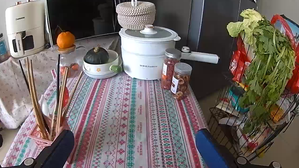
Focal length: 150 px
[request] The dark squash at column 99, row 62: how wide in inches? Leave out the unit.
[reply] 3.8
[request] How far is the white pot at column 146, row 54 from where the picture was taken in inches? Leave out the unit.
[reply] 19.7
